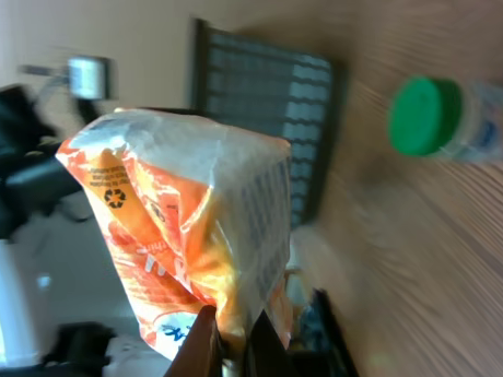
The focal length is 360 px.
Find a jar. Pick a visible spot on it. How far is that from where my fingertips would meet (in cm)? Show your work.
Where the fingertips would meet: pixel (238, 325), depth ≈ 9.5 cm
Jar: pixel (456, 120), depth ≈ 26.4 cm
Forward = object depth - fingertip depth = 26.4 - 9.5 = 16.9 cm
Right of the fingertips ≈ 16.4 cm
Down from the fingertips ≈ -9.1 cm
Total distance = √(forward² + right² + down²) = √(16.9² + 16.4² + (-9.1)²) = 25.2 cm
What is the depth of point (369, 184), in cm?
52.3
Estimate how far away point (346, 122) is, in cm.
61.3
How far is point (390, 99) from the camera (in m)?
0.48
